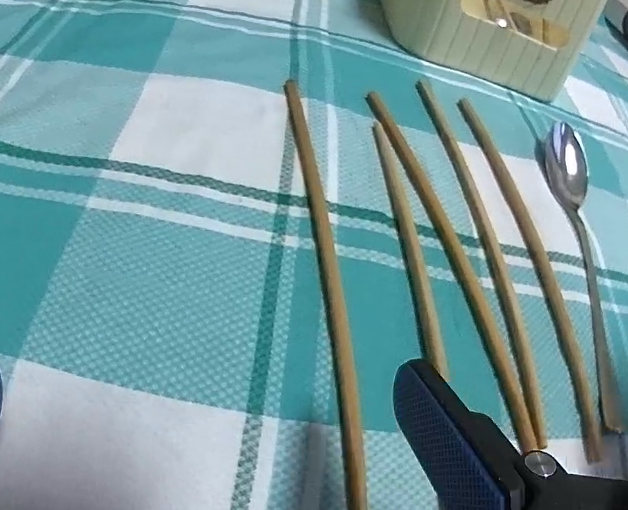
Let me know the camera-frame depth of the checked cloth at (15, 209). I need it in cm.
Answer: 16.2cm
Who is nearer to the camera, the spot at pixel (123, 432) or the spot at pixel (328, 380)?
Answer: the spot at pixel (123, 432)
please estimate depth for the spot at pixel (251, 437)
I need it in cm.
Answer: 14.0cm
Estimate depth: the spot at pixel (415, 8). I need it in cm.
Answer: 30.7cm
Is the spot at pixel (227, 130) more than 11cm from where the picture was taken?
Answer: yes
